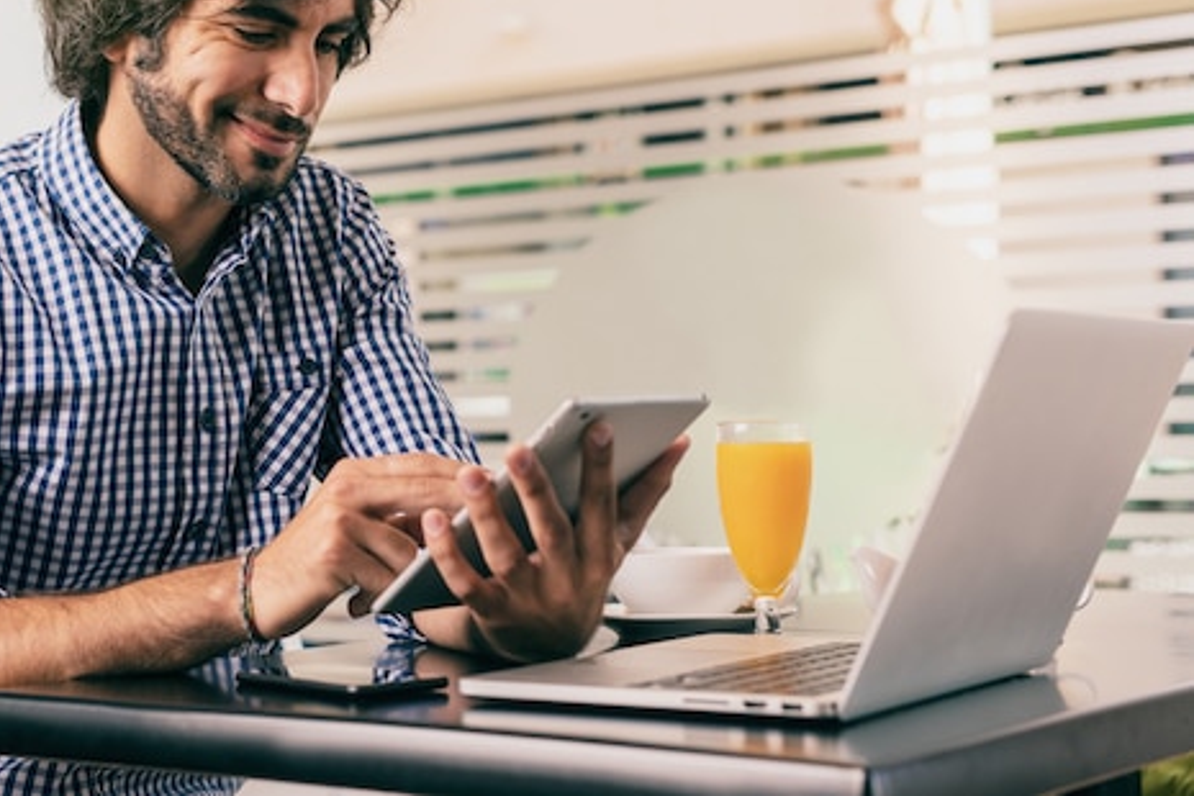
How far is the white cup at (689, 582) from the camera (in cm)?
145.2
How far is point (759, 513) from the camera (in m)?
1.42
